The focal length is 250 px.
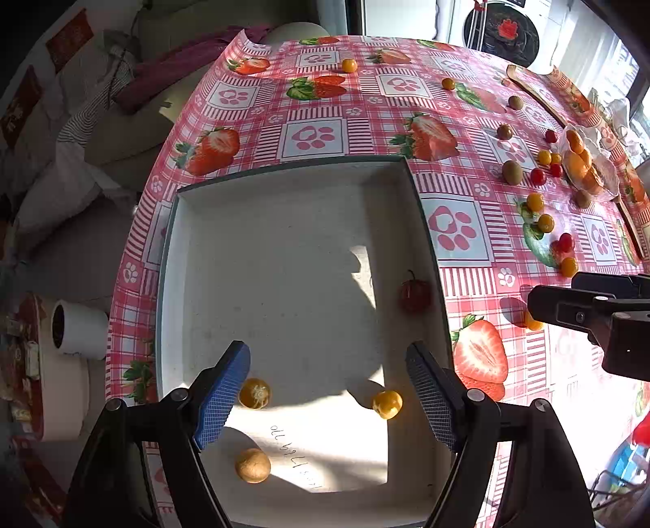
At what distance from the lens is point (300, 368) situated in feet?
0.577

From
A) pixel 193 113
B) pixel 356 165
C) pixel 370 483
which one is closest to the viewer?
pixel 370 483

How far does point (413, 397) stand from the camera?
16.2cm

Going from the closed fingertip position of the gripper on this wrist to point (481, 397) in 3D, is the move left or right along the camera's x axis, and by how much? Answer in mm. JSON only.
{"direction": "right", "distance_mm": 54}

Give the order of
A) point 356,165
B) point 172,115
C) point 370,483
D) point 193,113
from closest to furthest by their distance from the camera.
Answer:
point 370,483 → point 356,165 → point 193,113 → point 172,115

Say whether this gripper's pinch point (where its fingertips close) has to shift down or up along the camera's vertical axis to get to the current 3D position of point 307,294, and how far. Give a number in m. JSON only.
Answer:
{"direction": "up", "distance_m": 0.021}

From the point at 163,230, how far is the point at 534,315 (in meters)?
0.305

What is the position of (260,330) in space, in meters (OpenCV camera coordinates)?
(-0.052, 0.041, 0.187)

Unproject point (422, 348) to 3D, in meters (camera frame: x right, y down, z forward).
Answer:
(0.043, 0.032, 0.104)

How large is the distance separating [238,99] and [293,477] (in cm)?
46.1

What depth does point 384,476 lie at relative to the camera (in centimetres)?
14.4

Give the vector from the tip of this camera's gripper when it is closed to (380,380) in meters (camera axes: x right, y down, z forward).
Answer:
(0.039, 0.040, 0.038)

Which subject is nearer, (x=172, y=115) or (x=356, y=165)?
(x=356, y=165)

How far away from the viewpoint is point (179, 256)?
7.95 inches

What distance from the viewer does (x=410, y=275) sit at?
191mm

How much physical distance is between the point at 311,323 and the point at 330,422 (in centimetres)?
7.6

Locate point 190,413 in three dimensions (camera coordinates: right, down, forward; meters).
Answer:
(-0.045, 0.045, 0.065)

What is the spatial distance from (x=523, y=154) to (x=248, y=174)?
33.7cm

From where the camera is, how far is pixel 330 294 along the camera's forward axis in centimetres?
19.1

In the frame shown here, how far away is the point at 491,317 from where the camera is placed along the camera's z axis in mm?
176

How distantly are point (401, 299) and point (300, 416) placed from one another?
11.5 centimetres

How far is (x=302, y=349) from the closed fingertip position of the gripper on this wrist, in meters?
0.056

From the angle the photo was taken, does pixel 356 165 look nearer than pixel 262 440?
No

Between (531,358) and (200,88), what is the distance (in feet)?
1.613

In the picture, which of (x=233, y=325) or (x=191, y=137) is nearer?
(x=233, y=325)

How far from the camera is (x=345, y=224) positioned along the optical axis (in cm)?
20.8

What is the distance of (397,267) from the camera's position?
0.193 m
